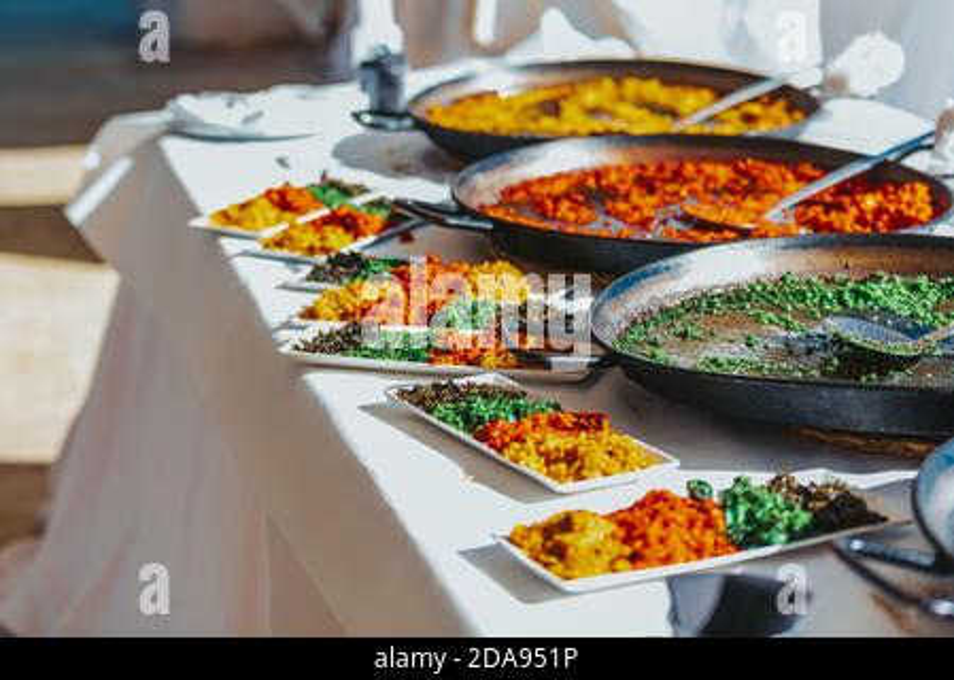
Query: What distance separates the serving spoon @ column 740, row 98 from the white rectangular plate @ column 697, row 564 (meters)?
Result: 1.27
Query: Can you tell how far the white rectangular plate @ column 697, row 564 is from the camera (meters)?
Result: 1.66
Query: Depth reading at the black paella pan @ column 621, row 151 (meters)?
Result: 2.60
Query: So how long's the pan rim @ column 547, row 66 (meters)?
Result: 0.51
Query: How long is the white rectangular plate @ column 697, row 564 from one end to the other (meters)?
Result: 0.27
